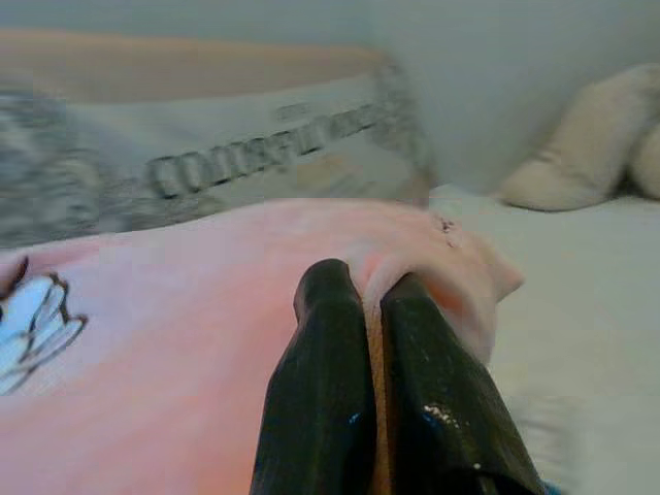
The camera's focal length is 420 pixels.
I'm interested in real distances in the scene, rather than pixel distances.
How far do you reckon pixel [64, 338] is from pixel [25, 217]? A rough figure will do.
39 centimeters
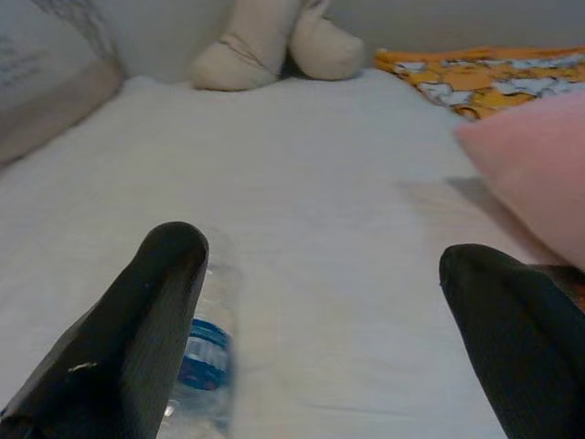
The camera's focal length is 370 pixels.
How far do you reckon pixel [14, 332] is from pixel [374, 198]? A rough figure will do.
40 centimeters
